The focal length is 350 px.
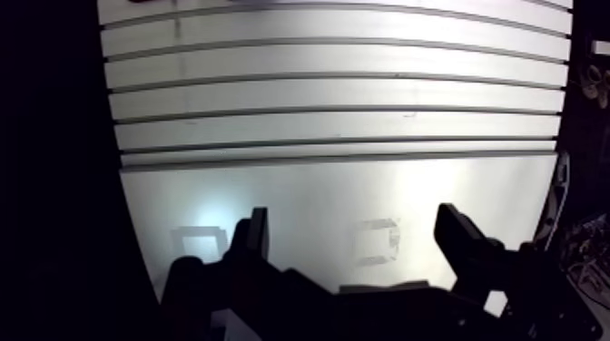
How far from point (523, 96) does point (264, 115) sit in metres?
0.44

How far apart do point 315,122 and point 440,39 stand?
0.758ft

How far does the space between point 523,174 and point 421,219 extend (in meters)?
0.22

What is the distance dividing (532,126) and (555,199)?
179 mm

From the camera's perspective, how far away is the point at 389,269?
623mm

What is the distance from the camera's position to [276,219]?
563mm

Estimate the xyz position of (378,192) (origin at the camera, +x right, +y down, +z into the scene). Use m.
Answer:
(0.139, 0.030, 0.552)

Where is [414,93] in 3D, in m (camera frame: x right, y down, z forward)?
(0.185, -0.121, 0.494)

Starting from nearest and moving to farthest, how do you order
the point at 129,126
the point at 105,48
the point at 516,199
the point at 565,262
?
the point at 105,48 < the point at 129,126 < the point at 516,199 < the point at 565,262

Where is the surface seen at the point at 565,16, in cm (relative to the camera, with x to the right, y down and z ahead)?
(49.2, -28.3, 43.2)

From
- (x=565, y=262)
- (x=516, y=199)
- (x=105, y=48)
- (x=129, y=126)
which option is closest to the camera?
(x=105, y=48)

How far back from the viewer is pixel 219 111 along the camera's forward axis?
0.50 metres

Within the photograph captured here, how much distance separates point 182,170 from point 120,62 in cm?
19.3

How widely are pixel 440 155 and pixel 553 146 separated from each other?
0.27m

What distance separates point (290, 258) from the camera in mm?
605

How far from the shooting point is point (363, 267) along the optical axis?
617 millimetres

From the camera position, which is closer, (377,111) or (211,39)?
(211,39)

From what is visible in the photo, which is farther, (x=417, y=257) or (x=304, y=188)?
(x=417, y=257)

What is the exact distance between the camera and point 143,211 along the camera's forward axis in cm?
54.4

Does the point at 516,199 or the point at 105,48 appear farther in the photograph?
the point at 516,199

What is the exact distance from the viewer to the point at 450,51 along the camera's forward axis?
46.5cm

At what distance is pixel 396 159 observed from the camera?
53.0 cm

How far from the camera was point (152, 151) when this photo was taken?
0.52m
